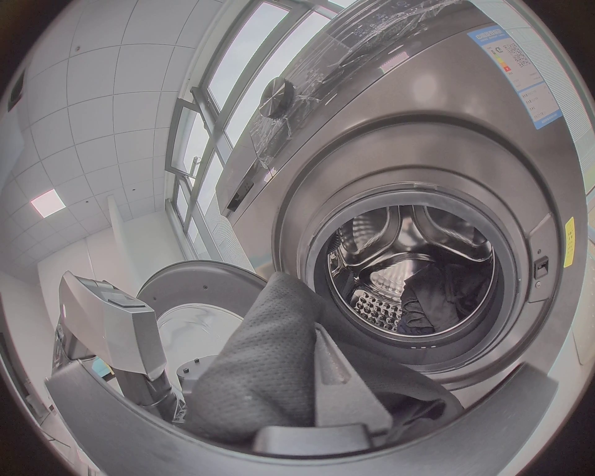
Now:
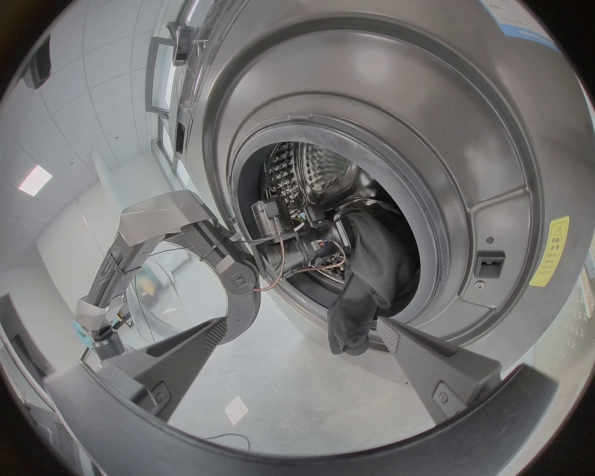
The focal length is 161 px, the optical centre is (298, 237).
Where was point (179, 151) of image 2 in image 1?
[232, 208]
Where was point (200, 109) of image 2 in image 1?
[292, 166]
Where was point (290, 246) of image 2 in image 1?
moved
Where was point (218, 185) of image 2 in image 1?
[285, 246]
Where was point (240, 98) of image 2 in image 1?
[354, 162]
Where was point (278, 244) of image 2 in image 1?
moved
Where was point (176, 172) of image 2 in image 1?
[186, 233]
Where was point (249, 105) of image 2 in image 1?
[364, 170]
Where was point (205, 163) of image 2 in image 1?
[276, 222]
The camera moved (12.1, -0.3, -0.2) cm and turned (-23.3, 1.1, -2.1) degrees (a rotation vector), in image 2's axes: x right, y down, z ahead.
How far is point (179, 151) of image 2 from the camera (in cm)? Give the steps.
Match in image 1: (232, 208)
Lens distortion: too large to triangulate
Depth by eye ≈ 28.8 cm
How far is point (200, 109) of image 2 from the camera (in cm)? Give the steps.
Match in image 1: (292, 166)
Lens distortion: too large to triangulate
Depth by eye ≈ 15.5 cm
